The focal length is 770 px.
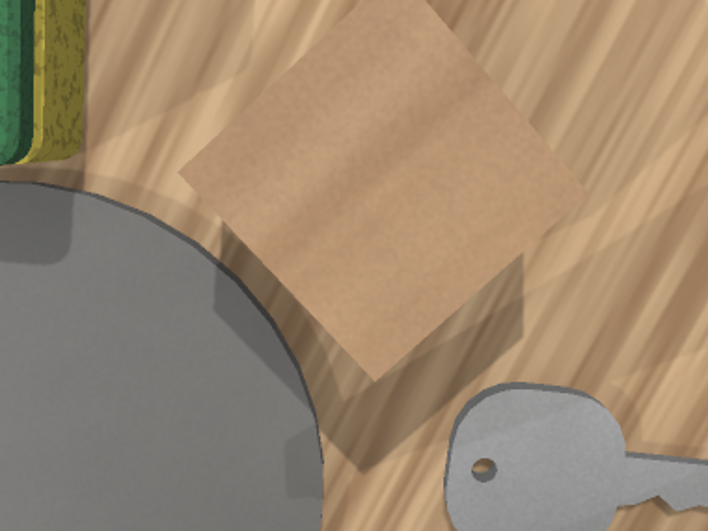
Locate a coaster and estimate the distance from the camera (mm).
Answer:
(36,449), 118 mm

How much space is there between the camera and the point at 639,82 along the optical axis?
0.372ft

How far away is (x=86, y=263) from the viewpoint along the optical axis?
4.46 inches

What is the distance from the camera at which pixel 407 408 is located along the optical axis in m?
0.121

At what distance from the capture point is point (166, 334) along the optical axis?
115mm

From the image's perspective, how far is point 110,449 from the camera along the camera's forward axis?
11.8 centimetres

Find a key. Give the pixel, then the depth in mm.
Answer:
(584, 474), 120 mm

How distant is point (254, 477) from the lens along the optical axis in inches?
4.68

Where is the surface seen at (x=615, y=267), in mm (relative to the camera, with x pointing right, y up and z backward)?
(41, 0, -118)

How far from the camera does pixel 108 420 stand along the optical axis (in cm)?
11.7

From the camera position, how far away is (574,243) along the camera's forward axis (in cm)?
11.7

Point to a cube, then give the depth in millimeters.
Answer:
(384,177), 84 millimeters
